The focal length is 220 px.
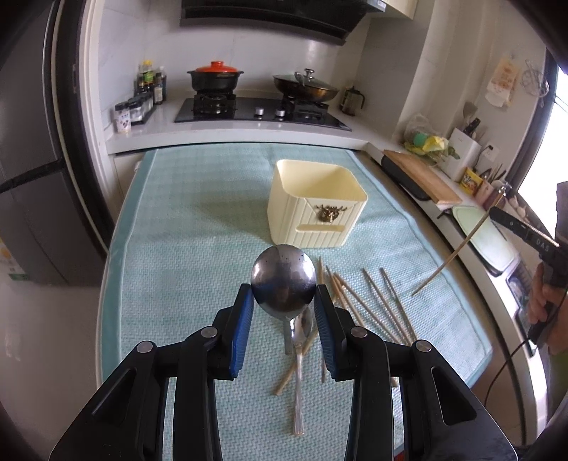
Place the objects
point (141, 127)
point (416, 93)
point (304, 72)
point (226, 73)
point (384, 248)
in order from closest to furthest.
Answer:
1. point (384, 248)
2. point (141, 127)
3. point (226, 73)
4. point (416, 93)
5. point (304, 72)

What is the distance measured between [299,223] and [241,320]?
0.985 ft

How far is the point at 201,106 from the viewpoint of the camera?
2.468 feet

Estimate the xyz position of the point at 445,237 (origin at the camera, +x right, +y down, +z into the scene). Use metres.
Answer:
(0.500, 0.009, 0.536)

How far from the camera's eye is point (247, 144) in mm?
702

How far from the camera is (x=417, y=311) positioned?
1.208 feet

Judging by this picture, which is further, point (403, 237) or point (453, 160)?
point (453, 160)

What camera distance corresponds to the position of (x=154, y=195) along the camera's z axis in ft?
1.521

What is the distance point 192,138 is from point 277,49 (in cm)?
79.4

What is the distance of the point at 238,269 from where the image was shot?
0.376m

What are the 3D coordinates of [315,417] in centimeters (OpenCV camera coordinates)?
(4.5, 25.0, 22.0)

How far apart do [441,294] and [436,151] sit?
0.767 m

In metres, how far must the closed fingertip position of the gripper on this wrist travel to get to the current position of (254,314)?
0.218

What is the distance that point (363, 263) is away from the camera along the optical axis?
1.416 feet

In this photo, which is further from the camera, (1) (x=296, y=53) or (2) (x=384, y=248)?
(1) (x=296, y=53)

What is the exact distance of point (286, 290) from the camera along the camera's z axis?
4.28 inches

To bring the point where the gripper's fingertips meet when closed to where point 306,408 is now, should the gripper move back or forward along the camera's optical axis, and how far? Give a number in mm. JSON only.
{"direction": "forward", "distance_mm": 99}

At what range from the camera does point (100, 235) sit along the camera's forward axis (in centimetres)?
69.8

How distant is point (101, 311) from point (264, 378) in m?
0.287

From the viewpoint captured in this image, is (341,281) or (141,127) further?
(141,127)

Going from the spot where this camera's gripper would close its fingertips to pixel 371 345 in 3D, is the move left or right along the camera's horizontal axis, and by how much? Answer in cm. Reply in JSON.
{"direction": "right", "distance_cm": 3.3}

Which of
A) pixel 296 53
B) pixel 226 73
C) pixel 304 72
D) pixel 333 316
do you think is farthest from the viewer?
pixel 304 72

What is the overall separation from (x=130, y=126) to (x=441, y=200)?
1.092 meters

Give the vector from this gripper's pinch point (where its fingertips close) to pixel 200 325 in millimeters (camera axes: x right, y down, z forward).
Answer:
(-123, 100, 162)

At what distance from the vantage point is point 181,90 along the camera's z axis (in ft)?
2.986

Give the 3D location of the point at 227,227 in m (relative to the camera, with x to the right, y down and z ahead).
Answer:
(-0.110, -0.014, 0.435)

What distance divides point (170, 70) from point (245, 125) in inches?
26.69
